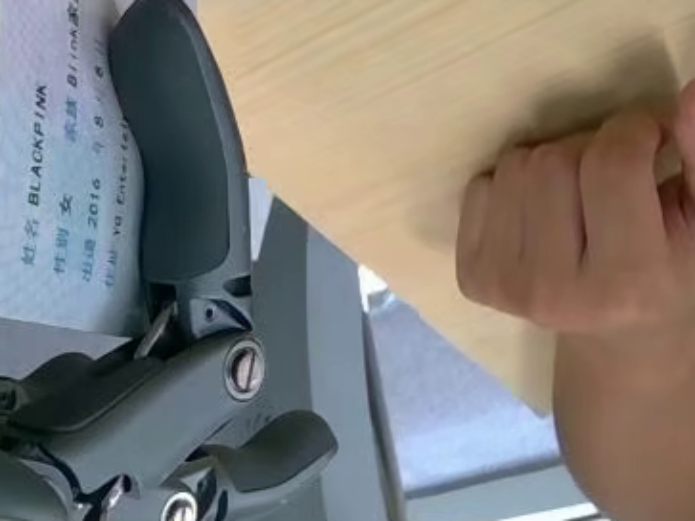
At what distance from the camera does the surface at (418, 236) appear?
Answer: Roughly 0.38 meters from the viewpoint.
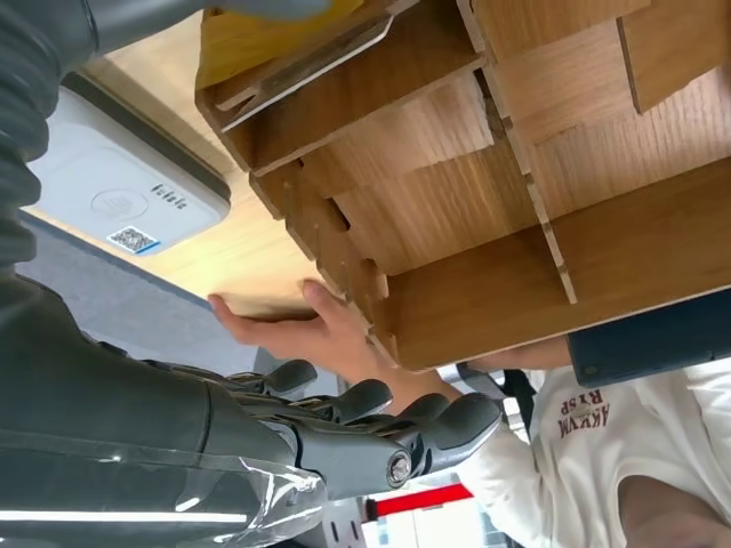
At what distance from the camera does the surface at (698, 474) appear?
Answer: Roughly 0.63 meters from the viewpoint.
